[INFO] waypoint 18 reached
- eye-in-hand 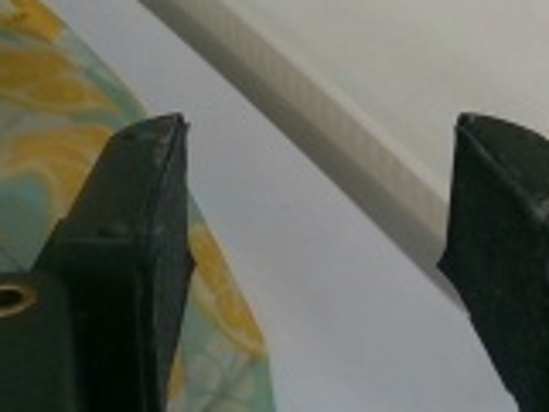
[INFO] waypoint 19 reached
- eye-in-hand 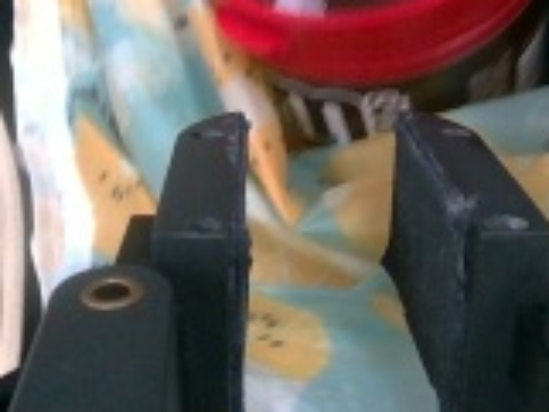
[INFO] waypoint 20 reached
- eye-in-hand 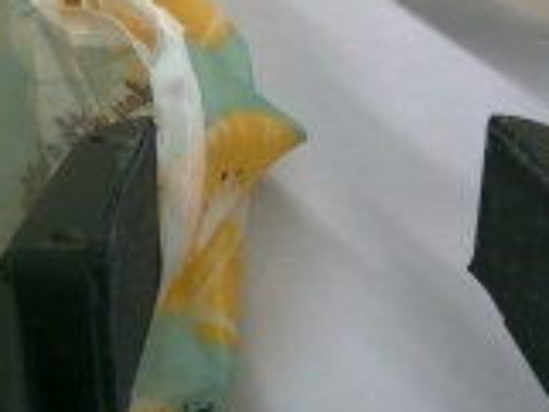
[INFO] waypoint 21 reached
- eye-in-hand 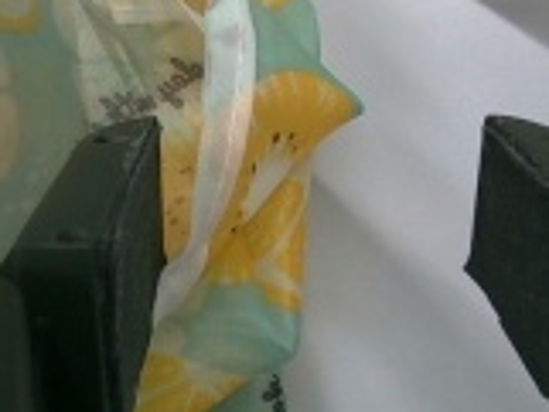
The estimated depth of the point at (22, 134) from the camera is 9.8 centimetres.
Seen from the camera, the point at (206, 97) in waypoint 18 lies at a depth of 32.0 centimetres.
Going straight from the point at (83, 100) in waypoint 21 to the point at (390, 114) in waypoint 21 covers 6.7 centimetres.
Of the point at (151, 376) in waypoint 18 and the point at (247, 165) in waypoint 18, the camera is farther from the point at (247, 165) in waypoint 18.
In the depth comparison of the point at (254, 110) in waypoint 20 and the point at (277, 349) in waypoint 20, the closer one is the point at (254, 110) in waypoint 20.
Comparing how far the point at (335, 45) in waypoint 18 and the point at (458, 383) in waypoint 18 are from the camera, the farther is the point at (335, 45) in waypoint 18.
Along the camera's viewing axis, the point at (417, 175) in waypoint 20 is 15.3 centimetres out.
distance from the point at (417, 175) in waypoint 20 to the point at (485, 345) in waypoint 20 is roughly 3.7 centimetres
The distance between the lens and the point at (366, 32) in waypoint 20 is 17.1 centimetres.
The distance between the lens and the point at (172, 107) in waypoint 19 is 14.2 centimetres.
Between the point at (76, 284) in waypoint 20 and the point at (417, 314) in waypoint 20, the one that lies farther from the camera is the point at (417, 314) in waypoint 20.
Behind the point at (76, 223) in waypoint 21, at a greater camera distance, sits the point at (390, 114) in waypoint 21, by 8.5 centimetres.
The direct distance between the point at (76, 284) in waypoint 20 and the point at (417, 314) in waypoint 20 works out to 8.6 centimetres.
